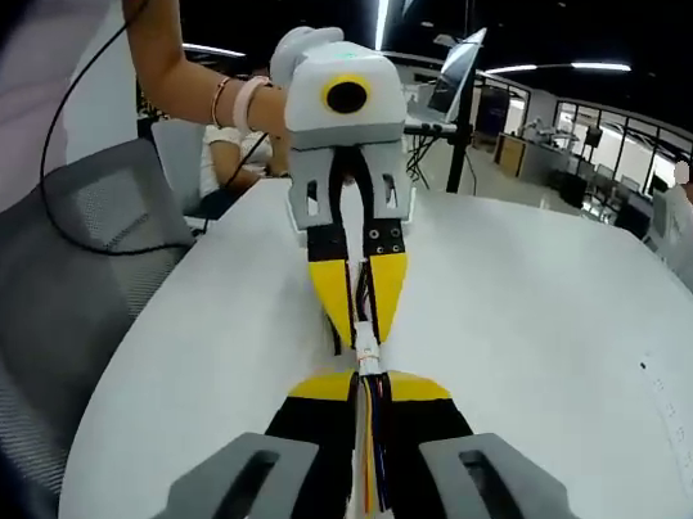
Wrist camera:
the table seen at (561, 326) camera range: 23 cm
